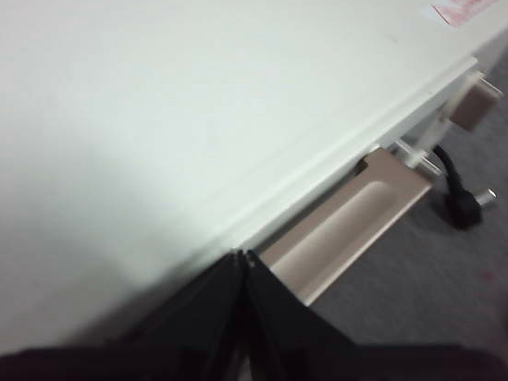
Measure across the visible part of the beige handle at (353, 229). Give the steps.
True span: about 2.3 cm
Endpoints: (326, 201), (369, 245)
Apparent span = sqrt((369 - 326)^2 + (245 - 201)^2) = 62 px
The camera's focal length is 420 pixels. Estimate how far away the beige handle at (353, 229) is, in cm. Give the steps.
Distance = focal length * true span / apparent span = 420 * 2.3 / 62 = 15.6 cm
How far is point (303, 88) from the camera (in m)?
0.179
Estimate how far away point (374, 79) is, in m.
0.186
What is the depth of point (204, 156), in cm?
15.2
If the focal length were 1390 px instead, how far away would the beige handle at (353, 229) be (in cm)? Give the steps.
Distance = focal length * true span / apparent span = 1390 * 2.3 / 62 = 51.6 cm
